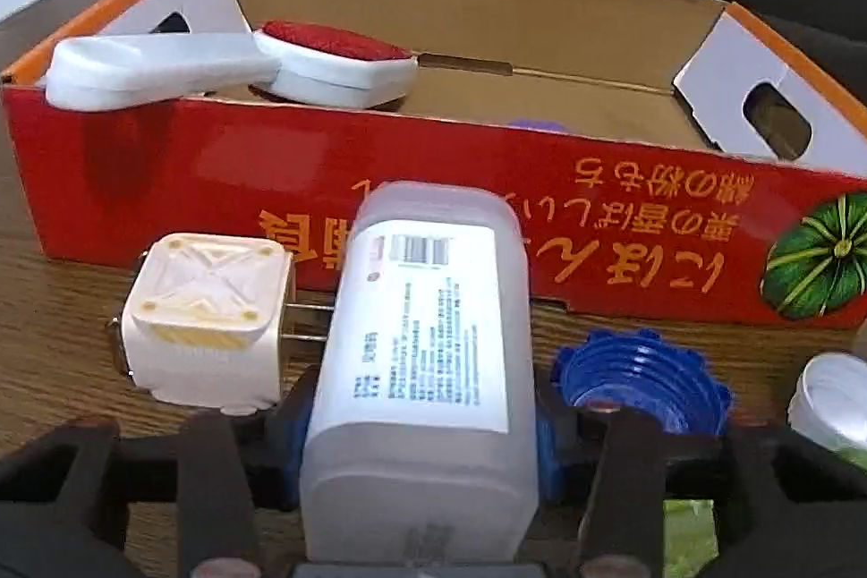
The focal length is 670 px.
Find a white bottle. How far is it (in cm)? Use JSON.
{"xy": [419, 456], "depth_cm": 9.9}
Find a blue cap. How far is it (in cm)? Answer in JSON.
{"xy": [642, 371], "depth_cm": 18.1}
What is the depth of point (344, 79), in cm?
24.5
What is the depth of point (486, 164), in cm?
18.7
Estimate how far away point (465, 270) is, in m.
0.132
